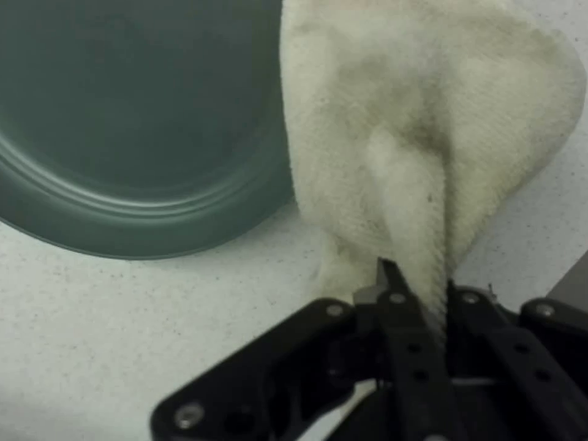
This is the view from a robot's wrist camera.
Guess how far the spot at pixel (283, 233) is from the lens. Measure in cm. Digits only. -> 30.0
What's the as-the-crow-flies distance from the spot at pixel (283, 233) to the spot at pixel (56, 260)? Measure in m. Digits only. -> 0.163
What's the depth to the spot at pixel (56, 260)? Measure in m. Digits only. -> 0.327
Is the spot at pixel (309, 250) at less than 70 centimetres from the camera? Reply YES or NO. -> YES.
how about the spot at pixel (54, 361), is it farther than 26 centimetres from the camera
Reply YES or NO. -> YES.
